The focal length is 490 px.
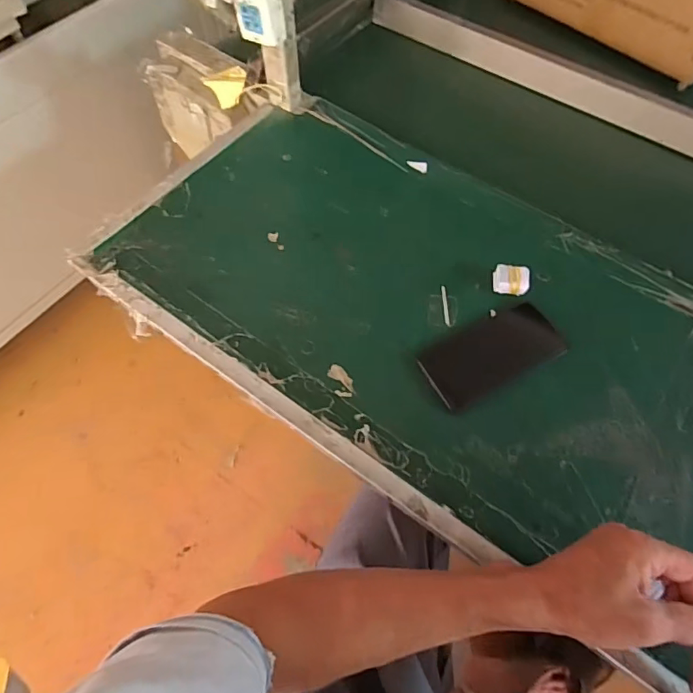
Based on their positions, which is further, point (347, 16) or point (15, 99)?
point (15, 99)

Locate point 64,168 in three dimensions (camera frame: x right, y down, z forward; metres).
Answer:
(-0.629, -0.408, 1.116)

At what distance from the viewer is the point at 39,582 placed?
3.650ft

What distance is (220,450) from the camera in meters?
1.234

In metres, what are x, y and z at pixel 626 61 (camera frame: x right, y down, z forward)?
(0.497, -0.505, 0.809)

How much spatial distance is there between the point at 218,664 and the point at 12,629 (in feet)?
3.419

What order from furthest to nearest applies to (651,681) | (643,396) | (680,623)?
(643,396) > (651,681) > (680,623)

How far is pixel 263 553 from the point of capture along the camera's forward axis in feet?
3.763

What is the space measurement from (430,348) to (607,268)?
0.827ft

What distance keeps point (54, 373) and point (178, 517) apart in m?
0.518

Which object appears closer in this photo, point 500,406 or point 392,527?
point 500,406

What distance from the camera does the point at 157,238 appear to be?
62.3 cm

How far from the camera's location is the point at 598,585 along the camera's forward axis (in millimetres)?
345

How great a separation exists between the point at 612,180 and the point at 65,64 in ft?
3.571

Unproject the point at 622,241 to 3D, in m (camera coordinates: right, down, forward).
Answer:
(0.449, -0.173, 0.764)

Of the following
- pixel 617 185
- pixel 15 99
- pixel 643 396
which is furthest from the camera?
pixel 15 99

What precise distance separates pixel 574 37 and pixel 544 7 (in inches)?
3.26

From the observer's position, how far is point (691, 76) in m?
0.721

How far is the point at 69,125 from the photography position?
107.8cm

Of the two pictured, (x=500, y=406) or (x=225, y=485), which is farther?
(x=225, y=485)

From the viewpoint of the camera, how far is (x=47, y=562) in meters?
1.132

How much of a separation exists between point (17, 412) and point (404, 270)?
115.2 centimetres

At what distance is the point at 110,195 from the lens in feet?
3.947
